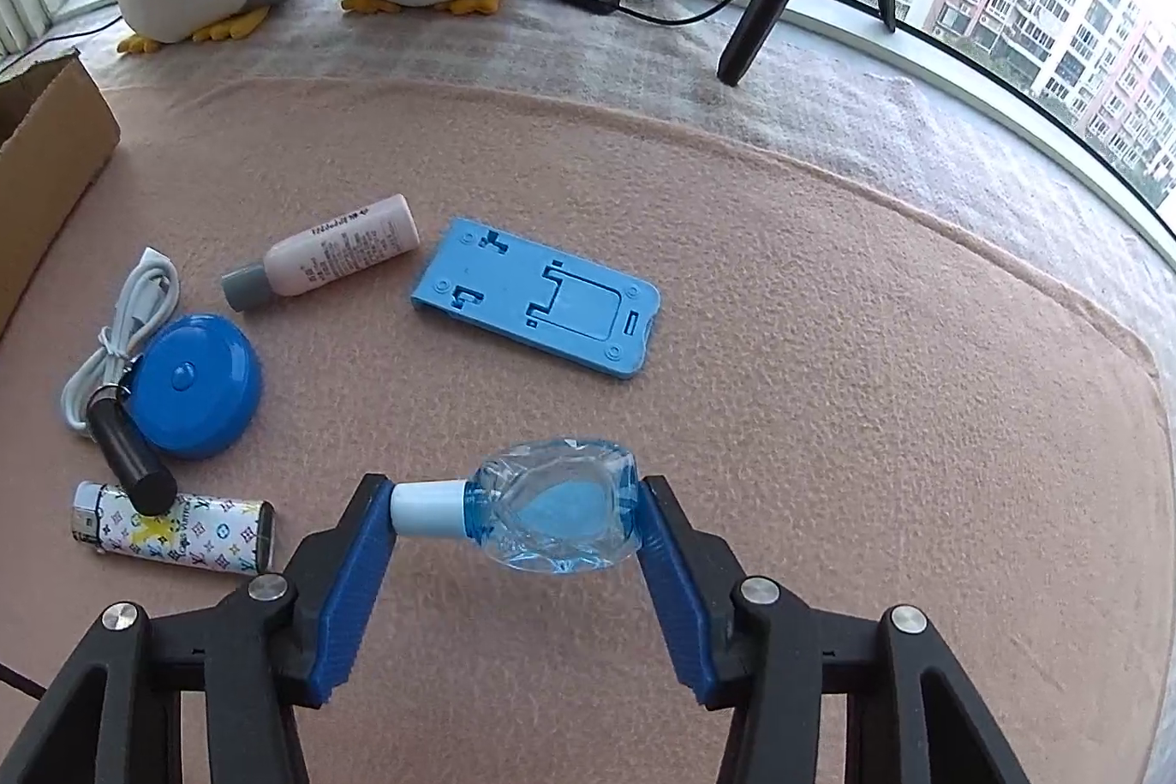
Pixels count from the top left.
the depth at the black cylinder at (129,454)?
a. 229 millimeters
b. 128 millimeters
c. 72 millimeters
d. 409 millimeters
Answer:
b.
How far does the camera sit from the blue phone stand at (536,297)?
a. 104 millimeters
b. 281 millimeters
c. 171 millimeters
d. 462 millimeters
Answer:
c.
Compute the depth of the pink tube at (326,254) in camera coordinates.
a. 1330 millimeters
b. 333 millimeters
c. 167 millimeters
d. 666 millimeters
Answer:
c.
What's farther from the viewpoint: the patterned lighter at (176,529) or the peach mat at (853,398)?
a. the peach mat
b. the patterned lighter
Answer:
a.
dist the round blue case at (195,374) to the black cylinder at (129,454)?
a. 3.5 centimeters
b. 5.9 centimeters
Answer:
a.
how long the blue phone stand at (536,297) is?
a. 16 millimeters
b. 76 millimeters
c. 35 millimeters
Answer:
b.
